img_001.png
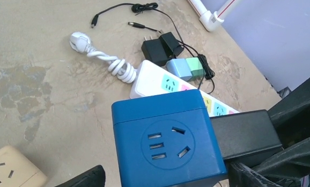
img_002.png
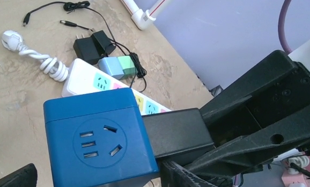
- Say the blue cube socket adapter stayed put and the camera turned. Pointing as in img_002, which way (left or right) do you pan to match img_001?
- Left.
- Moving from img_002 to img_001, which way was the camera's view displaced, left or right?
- Left.
